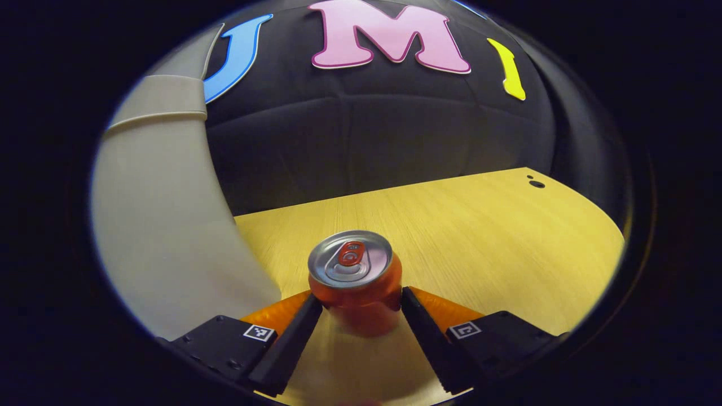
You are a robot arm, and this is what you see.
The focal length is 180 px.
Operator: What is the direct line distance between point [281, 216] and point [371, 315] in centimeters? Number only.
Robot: 35.4
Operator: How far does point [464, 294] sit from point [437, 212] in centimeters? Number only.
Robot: 19.6
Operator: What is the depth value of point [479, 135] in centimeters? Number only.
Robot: 37.0
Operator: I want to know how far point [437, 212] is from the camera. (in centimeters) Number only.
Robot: 32.8
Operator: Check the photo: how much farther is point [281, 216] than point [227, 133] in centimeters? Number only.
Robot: 12.1
